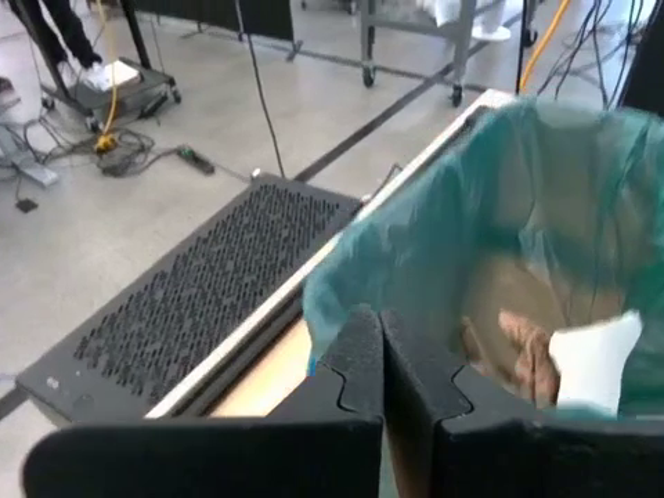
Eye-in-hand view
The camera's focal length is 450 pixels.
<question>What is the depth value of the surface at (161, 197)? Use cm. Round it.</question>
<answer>203 centimetres</answer>
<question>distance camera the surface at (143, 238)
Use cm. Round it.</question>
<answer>181 centimetres</answer>
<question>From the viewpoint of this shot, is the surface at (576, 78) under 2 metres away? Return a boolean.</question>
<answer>False</answer>
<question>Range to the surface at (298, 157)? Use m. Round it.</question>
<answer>2.22 metres</answer>
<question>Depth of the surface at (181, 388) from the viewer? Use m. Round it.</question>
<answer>0.37 metres</answer>
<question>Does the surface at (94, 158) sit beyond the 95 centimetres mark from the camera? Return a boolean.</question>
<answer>True</answer>
